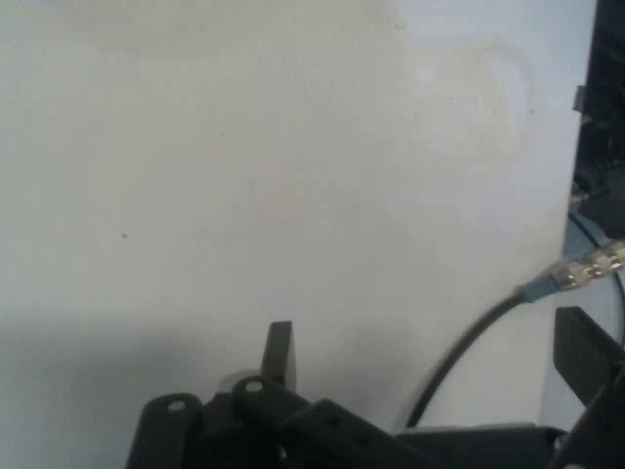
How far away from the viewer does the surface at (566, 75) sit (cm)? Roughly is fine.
30 cm

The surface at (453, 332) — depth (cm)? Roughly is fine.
31 cm

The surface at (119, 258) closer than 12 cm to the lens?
No

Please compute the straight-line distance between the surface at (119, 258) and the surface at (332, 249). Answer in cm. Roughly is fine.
11 cm

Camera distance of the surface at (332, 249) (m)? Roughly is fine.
0.30 m

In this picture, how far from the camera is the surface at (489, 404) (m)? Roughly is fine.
0.31 m

